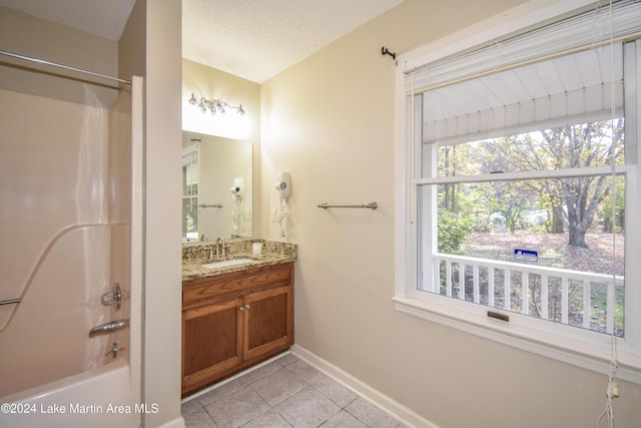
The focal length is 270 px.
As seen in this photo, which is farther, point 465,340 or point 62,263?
point 62,263

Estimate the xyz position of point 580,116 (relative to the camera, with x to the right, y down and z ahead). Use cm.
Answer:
(112, -42, 118)

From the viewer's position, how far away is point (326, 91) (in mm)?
2152

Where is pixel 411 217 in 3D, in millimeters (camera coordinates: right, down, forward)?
(554, 18, 1677)

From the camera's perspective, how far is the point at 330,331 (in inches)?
85.1

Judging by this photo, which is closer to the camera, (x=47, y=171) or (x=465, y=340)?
(x=465, y=340)

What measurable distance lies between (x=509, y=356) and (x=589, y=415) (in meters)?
0.30

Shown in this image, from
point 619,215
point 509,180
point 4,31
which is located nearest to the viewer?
point 619,215

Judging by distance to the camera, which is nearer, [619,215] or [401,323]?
[619,215]

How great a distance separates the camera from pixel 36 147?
69.1 inches

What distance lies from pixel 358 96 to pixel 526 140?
41.8 inches

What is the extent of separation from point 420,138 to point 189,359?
2062 mm

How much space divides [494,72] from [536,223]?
2.52 ft

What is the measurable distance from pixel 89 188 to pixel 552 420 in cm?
292

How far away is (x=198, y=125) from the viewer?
2.39 metres

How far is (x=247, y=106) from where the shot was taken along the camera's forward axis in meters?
2.68

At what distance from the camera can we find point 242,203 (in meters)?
2.66

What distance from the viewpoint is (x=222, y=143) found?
2537mm

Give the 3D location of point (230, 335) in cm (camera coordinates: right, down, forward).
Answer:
(-66, 89, 203)

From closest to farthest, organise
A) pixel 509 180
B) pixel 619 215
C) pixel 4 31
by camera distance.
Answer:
1. pixel 619 215
2. pixel 509 180
3. pixel 4 31

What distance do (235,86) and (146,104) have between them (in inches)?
50.9

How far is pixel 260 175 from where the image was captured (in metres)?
2.77

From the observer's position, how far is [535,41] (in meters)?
1.24
